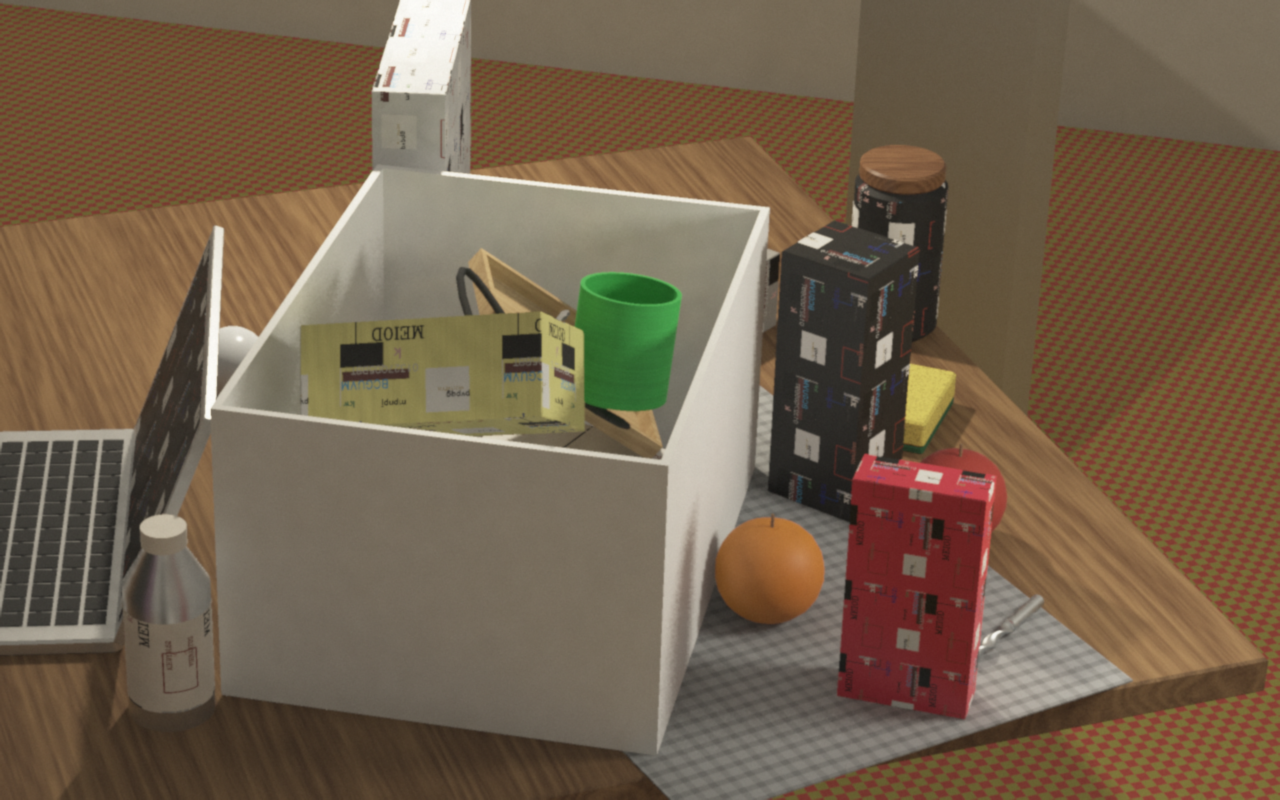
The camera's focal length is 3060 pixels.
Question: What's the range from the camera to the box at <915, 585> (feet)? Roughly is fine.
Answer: 7ft

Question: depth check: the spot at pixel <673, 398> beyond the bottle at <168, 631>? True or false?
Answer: True

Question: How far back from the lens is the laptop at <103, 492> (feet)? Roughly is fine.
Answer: 7ft

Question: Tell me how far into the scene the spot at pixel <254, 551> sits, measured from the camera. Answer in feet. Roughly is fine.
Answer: 7ft

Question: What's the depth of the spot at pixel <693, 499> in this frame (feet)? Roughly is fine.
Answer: 7ft

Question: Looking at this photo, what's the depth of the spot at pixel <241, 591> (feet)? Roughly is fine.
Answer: 7ft

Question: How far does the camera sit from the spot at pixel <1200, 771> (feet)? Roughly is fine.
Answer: 11ft

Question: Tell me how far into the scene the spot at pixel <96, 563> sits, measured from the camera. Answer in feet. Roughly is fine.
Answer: 7ft

